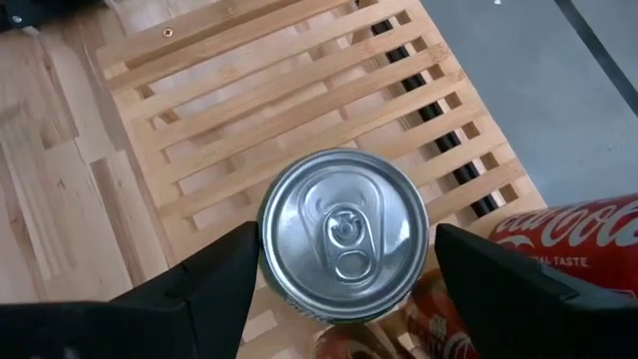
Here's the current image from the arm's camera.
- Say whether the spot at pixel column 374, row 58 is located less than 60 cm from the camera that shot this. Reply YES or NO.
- YES
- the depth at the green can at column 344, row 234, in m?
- 0.107 m from the camera.
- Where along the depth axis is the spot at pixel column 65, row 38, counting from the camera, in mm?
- Maybe 431 mm.
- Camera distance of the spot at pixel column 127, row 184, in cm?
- About 39.4 cm.
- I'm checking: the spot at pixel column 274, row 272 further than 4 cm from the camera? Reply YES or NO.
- YES
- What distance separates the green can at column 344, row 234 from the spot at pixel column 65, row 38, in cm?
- approx 52.5 cm
